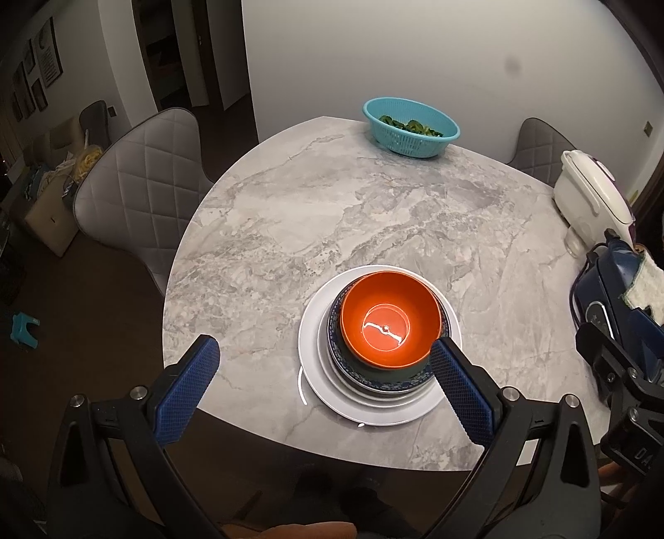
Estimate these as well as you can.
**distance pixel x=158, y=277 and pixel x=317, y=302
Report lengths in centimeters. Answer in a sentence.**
It's about 60.6 centimeters.

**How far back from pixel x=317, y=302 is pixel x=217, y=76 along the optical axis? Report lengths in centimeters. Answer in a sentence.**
Pixel x=217, y=76 is 179.6 centimeters farther back.

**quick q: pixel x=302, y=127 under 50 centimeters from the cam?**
No

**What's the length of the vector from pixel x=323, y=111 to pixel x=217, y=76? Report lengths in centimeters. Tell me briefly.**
Roughly 216.9 centimeters in a straight line.

